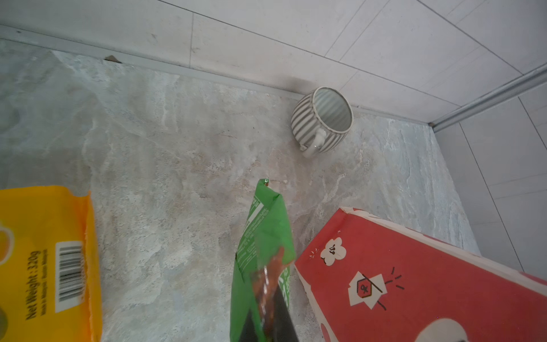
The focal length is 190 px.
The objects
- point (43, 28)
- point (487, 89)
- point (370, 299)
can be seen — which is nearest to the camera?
point (370, 299)

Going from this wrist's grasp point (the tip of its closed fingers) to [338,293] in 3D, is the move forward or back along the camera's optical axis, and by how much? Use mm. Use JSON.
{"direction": "forward", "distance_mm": 107}

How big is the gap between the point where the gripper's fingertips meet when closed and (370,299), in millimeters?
134

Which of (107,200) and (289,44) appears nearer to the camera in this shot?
(107,200)

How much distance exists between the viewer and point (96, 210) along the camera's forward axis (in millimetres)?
217

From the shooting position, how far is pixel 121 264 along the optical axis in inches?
8.35

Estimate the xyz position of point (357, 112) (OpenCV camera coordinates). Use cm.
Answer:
(23.8, -16.4, 48.6)

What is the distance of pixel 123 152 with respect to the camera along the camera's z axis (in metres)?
0.245

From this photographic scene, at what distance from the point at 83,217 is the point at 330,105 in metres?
0.380

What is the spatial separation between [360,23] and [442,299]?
379 millimetres

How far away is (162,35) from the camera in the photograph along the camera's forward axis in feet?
0.962

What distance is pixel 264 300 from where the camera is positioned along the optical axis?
78mm

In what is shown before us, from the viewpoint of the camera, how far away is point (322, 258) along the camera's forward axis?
0.250 m

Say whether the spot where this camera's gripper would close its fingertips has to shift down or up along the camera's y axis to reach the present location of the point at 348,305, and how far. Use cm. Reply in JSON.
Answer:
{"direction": "down", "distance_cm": 6.1}

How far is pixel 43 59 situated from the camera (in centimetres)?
23.9

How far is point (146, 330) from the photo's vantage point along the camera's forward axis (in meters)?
0.204

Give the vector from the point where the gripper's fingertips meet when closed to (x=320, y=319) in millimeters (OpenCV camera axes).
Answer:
(62, 88, 112)

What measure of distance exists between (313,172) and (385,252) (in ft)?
0.645

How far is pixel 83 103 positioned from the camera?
9.58 inches

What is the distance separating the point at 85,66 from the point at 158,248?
25.0 cm

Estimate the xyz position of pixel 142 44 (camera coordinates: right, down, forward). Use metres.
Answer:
(-0.191, -0.203, 0.300)

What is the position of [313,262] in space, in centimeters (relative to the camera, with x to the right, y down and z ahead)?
(6.7, 10.3, 26.0)

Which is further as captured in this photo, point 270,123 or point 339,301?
point 270,123

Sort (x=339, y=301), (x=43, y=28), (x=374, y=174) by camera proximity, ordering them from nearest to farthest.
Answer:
(x=339, y=301), (x=43, y=28), (x=374, y=174)

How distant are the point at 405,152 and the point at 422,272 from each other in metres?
0.474

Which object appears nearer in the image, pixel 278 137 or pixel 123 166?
pixel 123 166

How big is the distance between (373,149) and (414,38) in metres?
0.211
